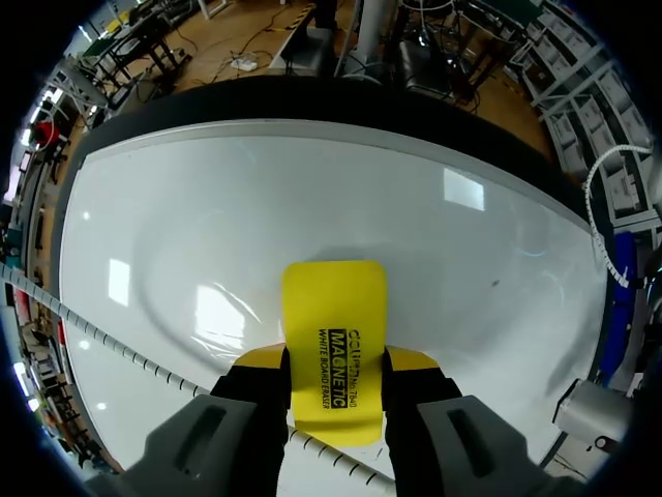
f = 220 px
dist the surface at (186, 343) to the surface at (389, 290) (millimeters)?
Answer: Approx. 143 mm.
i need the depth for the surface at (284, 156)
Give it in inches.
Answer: Approx. 5.2 in.
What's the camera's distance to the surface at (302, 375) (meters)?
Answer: Approx. 0.090 m.
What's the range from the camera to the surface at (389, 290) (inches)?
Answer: Approx. 5.0 in.
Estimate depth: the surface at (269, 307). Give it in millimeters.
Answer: Approx. 123 mm.
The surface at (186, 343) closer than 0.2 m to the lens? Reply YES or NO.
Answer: YES.
